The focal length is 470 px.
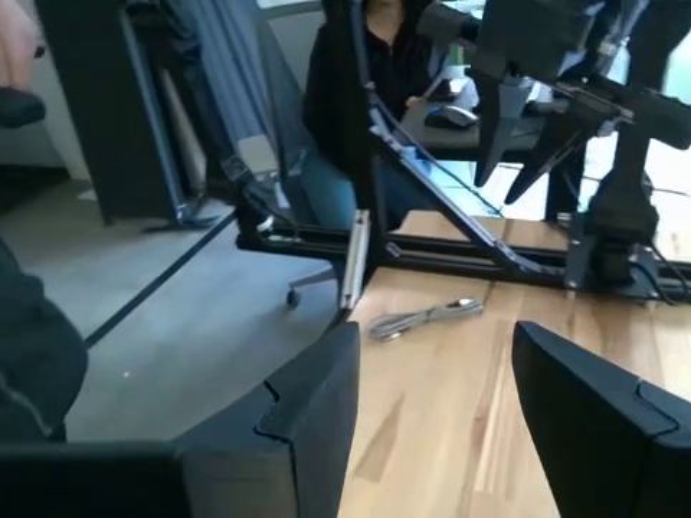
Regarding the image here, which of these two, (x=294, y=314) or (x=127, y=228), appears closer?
(x=294, y=314)

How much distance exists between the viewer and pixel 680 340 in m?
0.550

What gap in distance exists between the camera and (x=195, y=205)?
3017 millimetres

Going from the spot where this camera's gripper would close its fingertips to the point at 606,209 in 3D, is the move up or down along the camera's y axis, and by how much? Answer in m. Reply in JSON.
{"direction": "up", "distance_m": 0.084}

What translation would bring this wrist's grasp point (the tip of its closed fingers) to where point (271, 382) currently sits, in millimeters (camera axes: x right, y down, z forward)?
(-35, 1, -31)

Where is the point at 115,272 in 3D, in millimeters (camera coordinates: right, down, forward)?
(-1173, 70, 2545)

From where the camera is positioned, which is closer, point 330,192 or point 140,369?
point 330,192

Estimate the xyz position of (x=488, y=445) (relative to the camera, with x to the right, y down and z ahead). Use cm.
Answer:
(15.6, 20.3, 49.2)

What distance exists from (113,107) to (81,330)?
120.7 centimetres

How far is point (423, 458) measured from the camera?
0.495 meters

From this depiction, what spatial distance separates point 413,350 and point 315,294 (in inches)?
58.46

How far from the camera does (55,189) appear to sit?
11.993ft

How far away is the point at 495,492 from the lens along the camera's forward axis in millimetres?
450

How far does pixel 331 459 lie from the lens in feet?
0.260

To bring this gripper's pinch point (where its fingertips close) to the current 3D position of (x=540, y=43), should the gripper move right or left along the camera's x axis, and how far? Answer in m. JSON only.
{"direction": "right", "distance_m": 0.075}

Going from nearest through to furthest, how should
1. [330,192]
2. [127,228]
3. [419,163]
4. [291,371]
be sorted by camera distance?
[291,371] → [419,163] → [330,192] → [127,228]

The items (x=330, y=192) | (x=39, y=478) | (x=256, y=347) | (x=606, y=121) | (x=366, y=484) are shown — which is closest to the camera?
(x=39, y=478)

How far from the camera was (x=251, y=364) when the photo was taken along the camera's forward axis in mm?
1813

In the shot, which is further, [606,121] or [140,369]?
[140,369]

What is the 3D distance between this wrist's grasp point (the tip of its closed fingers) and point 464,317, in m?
0.571

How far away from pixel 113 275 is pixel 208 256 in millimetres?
482

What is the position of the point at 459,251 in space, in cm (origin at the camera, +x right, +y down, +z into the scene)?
(19.1, -1.3, 75.9)

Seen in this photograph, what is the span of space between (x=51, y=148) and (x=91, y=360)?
2316 mm

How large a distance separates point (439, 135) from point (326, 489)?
41.02 inches

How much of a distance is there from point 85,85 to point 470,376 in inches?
108.26

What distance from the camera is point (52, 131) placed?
3.450m

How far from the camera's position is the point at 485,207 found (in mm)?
928
